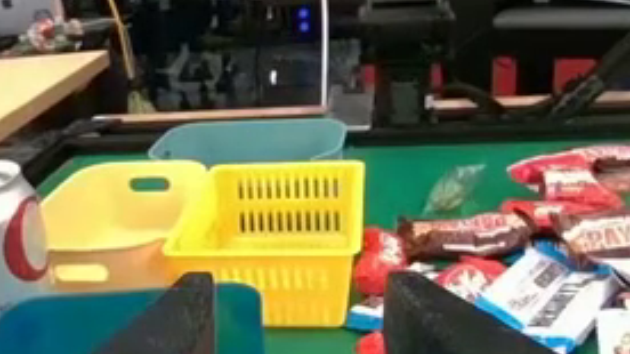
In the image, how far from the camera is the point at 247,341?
1.178ft

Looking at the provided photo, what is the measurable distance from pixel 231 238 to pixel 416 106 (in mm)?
288

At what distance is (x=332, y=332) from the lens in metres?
0.439

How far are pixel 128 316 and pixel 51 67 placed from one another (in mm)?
957

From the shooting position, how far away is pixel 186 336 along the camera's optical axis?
8.1 centimetres

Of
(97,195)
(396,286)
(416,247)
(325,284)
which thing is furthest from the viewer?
(97,195)

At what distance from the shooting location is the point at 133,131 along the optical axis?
32.89 inches

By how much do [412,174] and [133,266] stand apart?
31.9 centimetres

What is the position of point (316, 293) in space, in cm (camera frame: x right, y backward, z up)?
(-0.1, -42.6, -6.6)

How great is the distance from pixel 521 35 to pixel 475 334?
1044mm

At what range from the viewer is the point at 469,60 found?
3.654ft

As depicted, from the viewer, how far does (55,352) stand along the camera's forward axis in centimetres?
35.6

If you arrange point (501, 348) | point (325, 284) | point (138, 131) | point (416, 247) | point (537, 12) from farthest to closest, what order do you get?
1. point (537, 12)
2. point (138, 131)
3. point (416, 247)
4. point (325, 284)
5. point (501, 348)

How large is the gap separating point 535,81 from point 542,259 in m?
0.672

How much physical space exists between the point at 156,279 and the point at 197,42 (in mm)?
3154

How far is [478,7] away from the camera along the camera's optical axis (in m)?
1.066

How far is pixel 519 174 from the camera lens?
602 millimetres

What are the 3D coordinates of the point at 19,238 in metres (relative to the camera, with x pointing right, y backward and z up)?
(-0.147, -0.351, -0.031)

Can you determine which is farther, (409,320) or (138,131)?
(138,131)

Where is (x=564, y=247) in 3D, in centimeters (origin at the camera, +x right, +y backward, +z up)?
(15.7, -49.9, -4.5)

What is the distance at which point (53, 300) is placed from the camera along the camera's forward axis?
35.3cm

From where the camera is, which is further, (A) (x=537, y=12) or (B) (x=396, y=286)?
(A) (x=537, y=12)

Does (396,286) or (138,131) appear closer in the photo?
(396,286)
